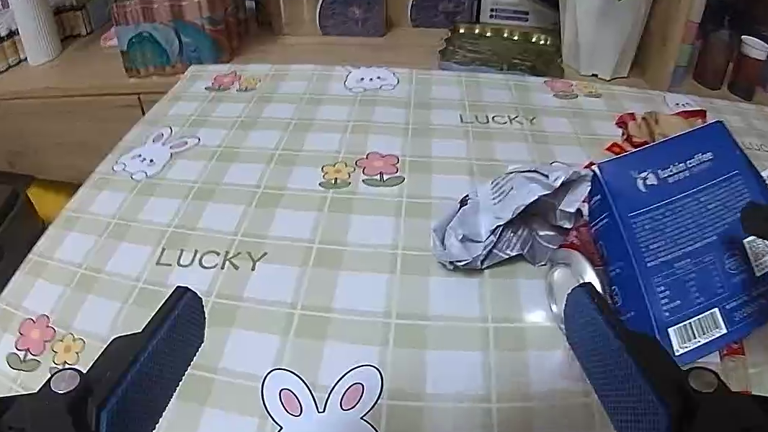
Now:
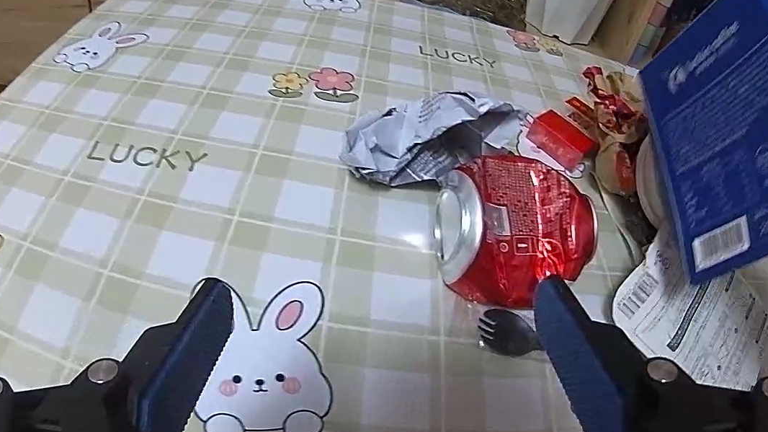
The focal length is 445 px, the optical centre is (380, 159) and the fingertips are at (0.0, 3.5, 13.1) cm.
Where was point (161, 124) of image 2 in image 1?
[221, 227]
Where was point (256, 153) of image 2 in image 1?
[312, 247]
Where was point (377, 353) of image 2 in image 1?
[433, 423]
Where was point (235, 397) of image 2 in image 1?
out of view
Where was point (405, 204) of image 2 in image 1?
[455, 280]
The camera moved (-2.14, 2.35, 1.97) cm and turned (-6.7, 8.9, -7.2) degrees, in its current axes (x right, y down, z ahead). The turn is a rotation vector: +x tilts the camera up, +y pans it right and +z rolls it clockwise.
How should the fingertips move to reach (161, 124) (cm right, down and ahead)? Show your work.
Match in image 1: (221, 227)
Lens distortion: too large to triangulate
Estimated depth ≈ 31.4 cm
Right of the camera ≈ -17.0 cm
Down from the camera ≈ -2.8 cm
From the fingertips = (right, down, depth) − fingertips = (-17.0, -2.8, 31.4) − (0.0, 3.5, 13.1) = (-17.0, -6.3, 18.3) cm
Between the fingers? no
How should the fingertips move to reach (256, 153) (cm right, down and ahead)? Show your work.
Match in image 1: (312, 247)
Lens distortion: too large to triangulate
Estimated depth ≈ 31.2 cm
Right of the camera ≈ -9.0 cm
Down from the camera ≈ -0.5 cm
From the fingertips = (right, down, depth) − fingertips = (-9.0, -0.5, 31.2) − (0.0, 3.5, 13.1) = (-9.0, -4.0, 18.1) cm
Between the fingers? no
